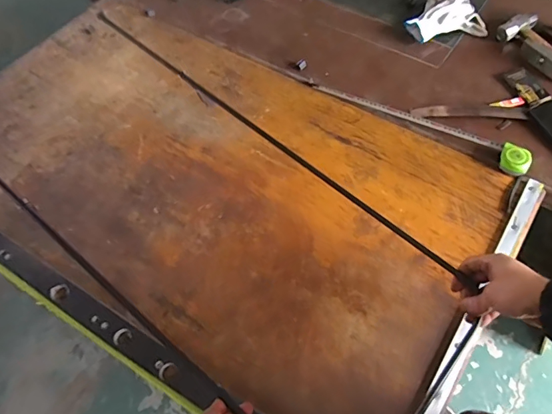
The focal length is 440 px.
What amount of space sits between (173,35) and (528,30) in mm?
848

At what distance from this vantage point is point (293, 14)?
3.687 ft

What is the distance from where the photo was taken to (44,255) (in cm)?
87.9

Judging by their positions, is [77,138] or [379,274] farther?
[77,138]

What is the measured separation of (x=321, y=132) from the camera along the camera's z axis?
0.925 m

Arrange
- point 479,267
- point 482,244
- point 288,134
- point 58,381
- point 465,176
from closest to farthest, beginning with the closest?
1. point 479,267
2. point 482,244
3. point 465,176
4. point 288,134
5. point 58,381

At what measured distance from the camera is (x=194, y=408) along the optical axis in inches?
27.05

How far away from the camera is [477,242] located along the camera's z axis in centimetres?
73.5

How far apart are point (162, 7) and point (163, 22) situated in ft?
0.188

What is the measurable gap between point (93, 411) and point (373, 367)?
1079 mm

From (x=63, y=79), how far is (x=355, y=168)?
72.6 cm

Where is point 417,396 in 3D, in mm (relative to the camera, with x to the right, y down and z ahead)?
(212, 284, 628)

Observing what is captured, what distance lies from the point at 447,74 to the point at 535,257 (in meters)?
0.905

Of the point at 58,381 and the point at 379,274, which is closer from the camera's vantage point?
the point at 379,274

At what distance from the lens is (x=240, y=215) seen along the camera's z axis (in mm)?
859

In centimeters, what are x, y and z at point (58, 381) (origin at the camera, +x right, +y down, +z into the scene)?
(-67.0, 55.8, 156.6)

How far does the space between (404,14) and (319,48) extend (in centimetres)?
24.1

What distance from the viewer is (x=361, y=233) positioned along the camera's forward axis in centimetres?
78.4

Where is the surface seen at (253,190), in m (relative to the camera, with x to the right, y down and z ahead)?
(-0.038, -0.033, 0.883)

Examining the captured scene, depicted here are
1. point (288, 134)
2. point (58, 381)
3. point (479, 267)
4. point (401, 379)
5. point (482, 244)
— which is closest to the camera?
point (479, 267)

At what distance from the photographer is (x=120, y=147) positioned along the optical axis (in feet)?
3.274

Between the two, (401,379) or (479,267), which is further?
(401,379)

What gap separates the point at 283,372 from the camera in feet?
2.288
